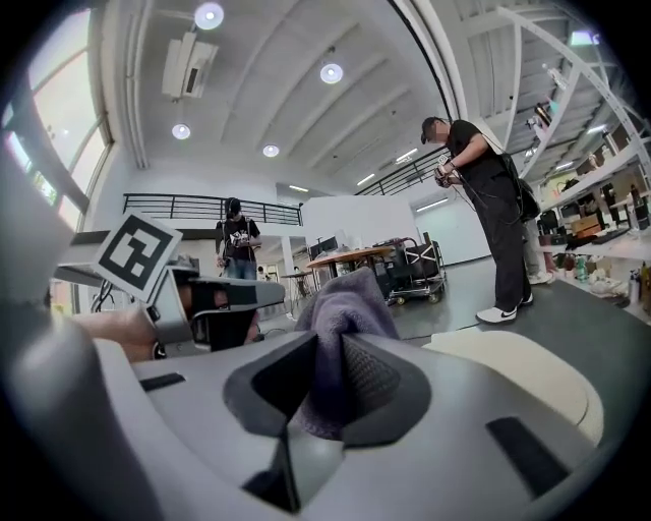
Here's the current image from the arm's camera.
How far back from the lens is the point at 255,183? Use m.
5.25
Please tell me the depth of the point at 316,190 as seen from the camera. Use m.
7.15
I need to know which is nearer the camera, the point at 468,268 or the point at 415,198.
point at 468,268
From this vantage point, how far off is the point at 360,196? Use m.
4.02
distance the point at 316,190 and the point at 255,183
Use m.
2.95
